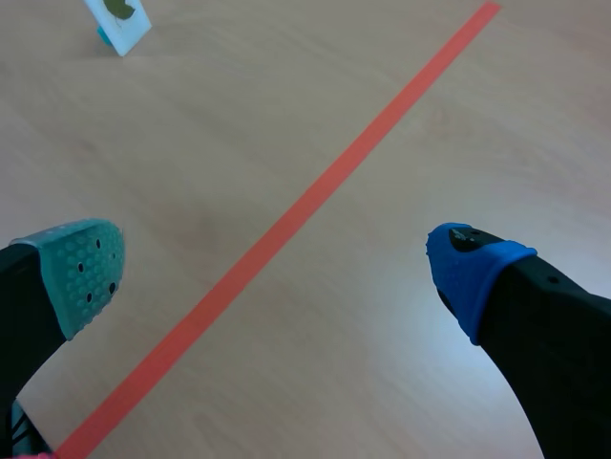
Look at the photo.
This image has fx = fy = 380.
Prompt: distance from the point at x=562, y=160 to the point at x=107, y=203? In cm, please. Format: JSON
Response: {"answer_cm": 41.5}

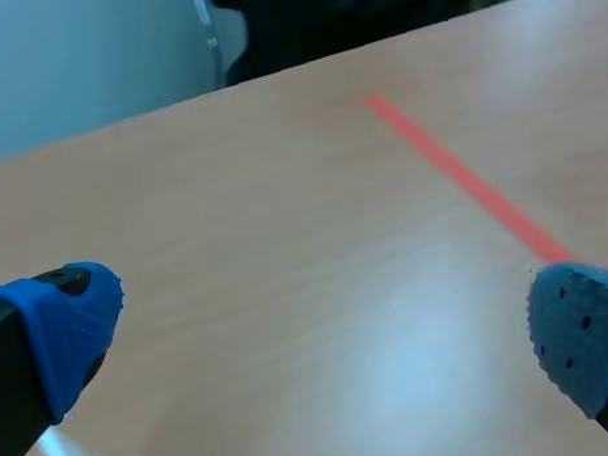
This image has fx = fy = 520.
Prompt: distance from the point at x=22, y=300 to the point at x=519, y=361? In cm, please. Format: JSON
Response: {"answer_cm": 28.2}

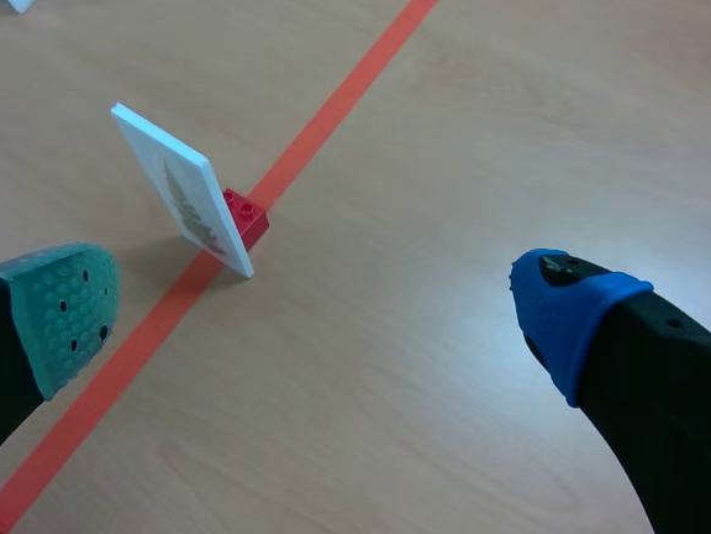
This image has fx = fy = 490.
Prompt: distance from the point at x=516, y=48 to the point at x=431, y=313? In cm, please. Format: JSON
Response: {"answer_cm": 23.1}

